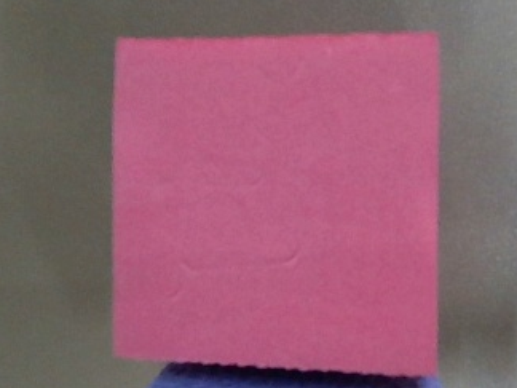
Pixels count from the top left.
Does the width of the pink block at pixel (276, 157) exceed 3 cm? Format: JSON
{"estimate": true}
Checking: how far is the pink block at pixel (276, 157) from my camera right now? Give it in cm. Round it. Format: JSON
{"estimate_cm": 11}
